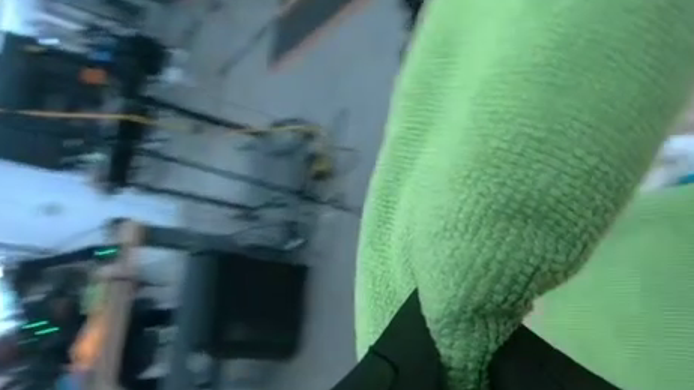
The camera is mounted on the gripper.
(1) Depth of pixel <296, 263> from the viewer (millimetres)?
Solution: 2526 mm
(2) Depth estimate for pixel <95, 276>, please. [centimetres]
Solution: 259.4 cm
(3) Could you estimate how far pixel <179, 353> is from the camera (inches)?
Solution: 89.5 in
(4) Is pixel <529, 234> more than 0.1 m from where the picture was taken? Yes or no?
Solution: No
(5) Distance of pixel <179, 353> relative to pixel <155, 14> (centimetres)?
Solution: 393.2 cm
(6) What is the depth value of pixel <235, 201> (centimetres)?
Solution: 347.5 cm
